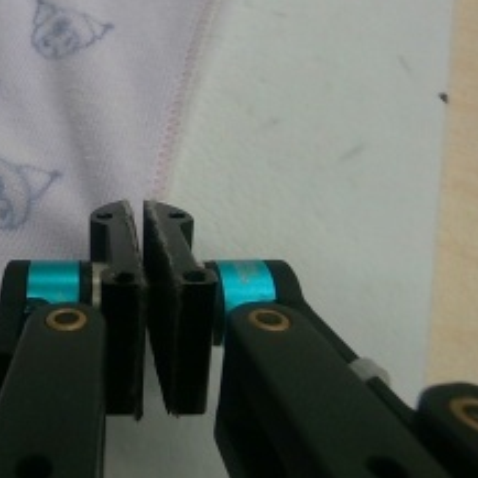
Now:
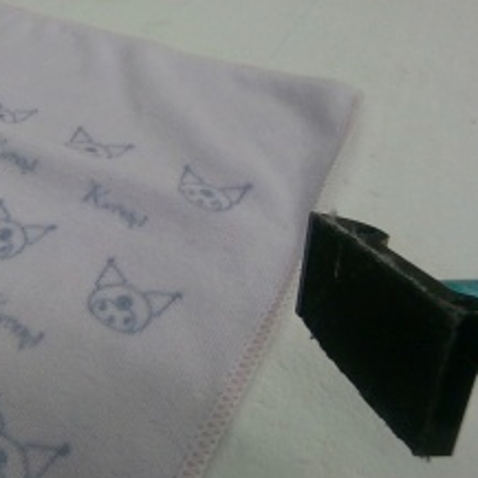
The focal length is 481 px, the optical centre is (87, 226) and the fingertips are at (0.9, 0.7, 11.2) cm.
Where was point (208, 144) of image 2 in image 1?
out of view
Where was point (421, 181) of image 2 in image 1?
out of view
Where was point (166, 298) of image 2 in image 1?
[43, 176]
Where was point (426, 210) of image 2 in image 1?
[335, 27]
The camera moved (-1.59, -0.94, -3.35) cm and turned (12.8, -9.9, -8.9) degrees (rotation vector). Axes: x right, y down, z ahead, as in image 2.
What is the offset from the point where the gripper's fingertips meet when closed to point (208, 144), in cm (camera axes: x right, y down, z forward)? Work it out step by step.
Same point in image 1: out of view, so can't triangulate
Estimated depth ≈ 20.9 cm
Right of the camera = (x − centre x) × depth ÷ focal length = (208 − 87) × 20.9 ÷ 481 = 5.3 cm
Down from the camera = (y − centre y) × depth ÷ focal length = (144 − 226) × 20.9 ÷ 481 = -3.6 cm
Offset = (right, down, depth) − fingertips = (5.3, -3.6, 20.9) − (0.9, 0.7, 11.2) = (4.4, -4.3, 9.7) cm
Is that point where the fingertips would close? no
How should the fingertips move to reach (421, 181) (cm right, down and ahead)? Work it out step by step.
Same point in image 1: out of view, so can't triangulate
Estimated depth ≈ 18.6 cm
Right of the camera ≈ 13.1 cm
Down from the camera ≈ -1.7 cm
Offset = (right, down, depth) − fingertips = (13.1, -1.7, 18.6) − (0.9, 0.7, 11.2) = (12.2, -2.4, 7.4) cm
Is that point where the fingertips would close? no
